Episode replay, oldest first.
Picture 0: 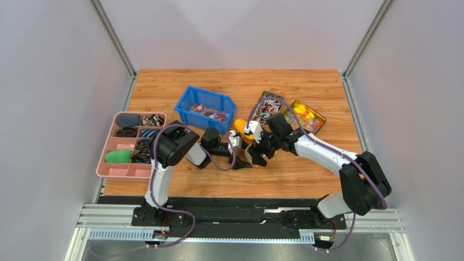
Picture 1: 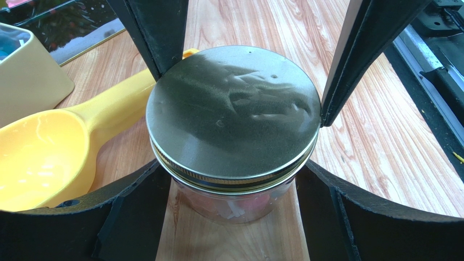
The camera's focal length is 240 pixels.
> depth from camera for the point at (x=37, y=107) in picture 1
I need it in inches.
6.9
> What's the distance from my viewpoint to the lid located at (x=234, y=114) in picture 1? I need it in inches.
4.0
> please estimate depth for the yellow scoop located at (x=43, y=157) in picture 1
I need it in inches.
5.6
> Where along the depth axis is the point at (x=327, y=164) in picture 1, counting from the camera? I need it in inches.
6.7
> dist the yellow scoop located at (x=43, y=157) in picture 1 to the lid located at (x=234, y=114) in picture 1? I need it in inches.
5.0
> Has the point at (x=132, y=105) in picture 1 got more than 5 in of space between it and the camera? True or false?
true
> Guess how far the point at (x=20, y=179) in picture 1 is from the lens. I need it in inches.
5.4
